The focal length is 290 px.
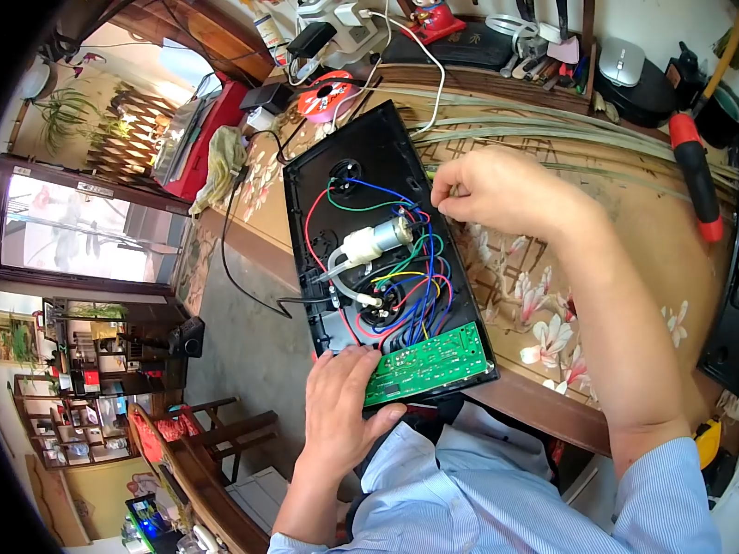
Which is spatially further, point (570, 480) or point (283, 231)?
point (570, 480)

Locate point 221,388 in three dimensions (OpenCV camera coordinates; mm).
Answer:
(-1078, 775, 1714)

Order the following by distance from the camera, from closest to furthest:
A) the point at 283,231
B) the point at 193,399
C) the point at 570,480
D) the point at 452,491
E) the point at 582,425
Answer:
1. the point at 582,425
2. the point at 452,491
3. the point at 283,231
4. the point at 570,480
5. the point at 193,399

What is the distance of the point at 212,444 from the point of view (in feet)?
3.534

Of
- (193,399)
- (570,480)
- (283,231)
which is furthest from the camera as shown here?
(193,399)

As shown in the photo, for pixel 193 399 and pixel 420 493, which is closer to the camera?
pixel 420 493

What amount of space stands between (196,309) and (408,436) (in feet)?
6.783

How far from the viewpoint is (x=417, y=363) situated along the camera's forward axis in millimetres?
255

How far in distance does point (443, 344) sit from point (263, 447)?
4.969ft

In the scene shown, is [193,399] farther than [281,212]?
Yes

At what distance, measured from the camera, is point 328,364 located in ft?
0.945

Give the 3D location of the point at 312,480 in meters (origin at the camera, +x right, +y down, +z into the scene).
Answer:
(-0.070, 0.219, 0.248)

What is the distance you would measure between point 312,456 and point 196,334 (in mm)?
2028

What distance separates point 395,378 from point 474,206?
173 mm

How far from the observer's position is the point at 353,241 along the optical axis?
295 millimetres

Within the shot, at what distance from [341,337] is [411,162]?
0.222 metres

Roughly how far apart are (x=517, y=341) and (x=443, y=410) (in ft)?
0.993

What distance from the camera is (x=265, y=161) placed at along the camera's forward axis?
1.598ft

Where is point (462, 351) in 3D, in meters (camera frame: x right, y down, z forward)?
(0.081, 0.066, 0.234)

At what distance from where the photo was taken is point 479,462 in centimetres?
33.7

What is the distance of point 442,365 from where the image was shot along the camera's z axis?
0.240 m

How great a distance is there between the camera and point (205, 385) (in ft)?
6.052

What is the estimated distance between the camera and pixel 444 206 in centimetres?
25.9
